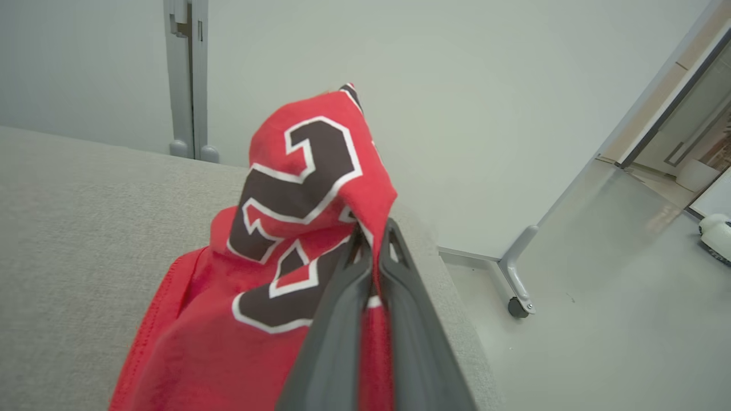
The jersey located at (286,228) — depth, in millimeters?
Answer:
111mm
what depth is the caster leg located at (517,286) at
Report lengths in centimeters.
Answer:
99.4cm
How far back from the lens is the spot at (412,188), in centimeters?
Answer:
78.9cm
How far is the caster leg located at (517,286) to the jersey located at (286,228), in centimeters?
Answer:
109.0cm
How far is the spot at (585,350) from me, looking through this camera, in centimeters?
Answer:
102.2cm
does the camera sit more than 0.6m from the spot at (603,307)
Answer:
yes
